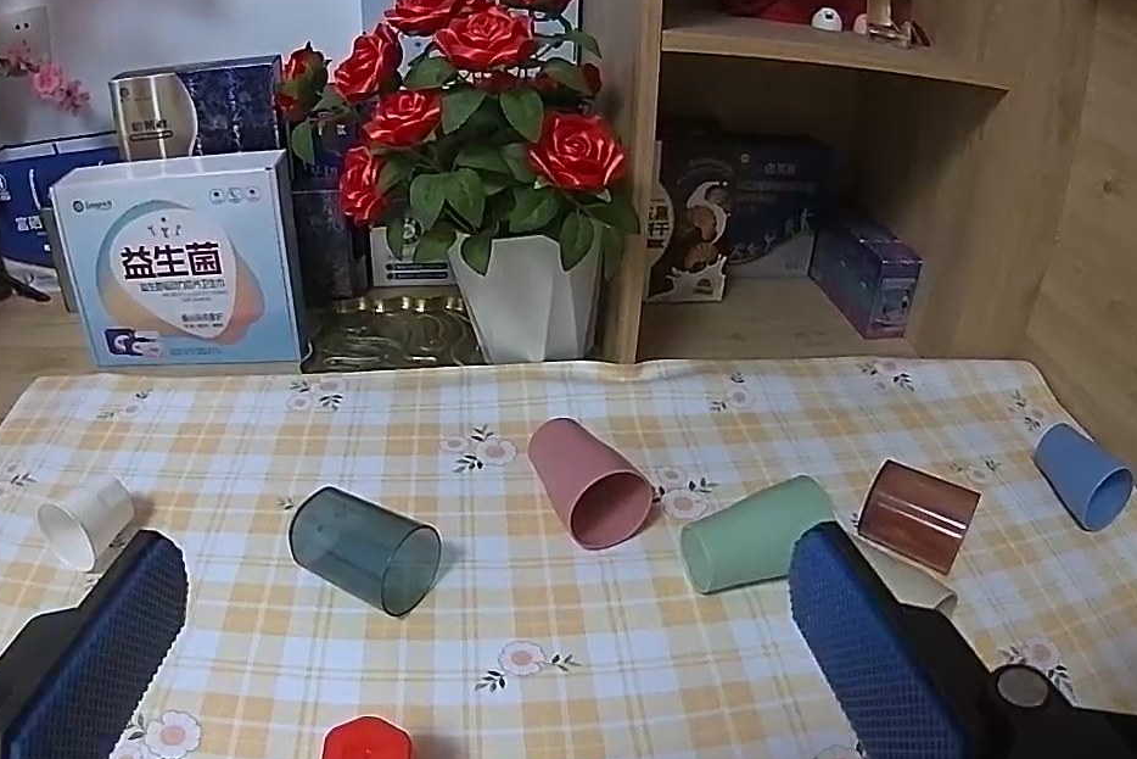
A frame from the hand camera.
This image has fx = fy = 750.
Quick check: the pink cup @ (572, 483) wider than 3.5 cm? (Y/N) Y
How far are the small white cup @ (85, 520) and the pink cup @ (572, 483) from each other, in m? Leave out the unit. 0.377
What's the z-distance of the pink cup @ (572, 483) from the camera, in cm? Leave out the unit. 54.8
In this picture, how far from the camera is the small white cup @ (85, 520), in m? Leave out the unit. 0.506
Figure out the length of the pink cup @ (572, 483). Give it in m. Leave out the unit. 0.114
